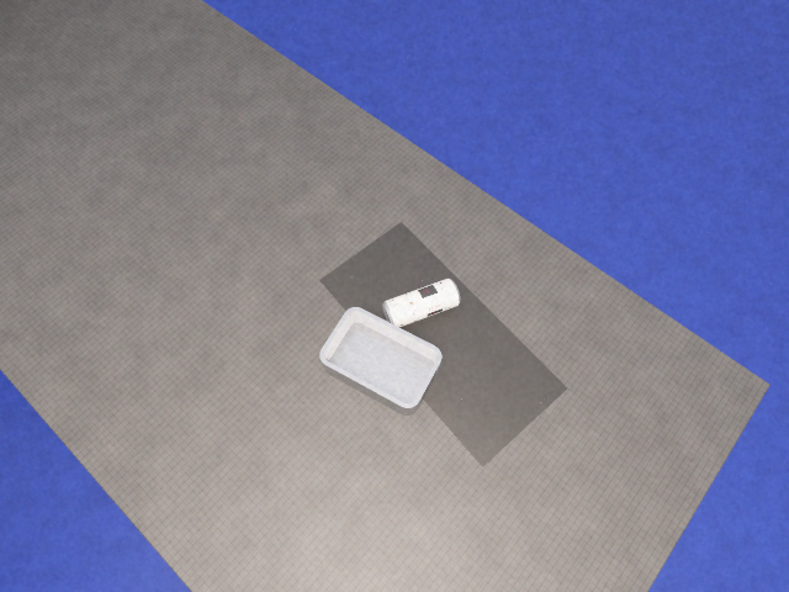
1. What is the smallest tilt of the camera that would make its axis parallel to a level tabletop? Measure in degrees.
65
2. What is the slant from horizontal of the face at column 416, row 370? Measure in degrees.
0
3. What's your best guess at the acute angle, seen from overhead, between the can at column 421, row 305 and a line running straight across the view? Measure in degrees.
22
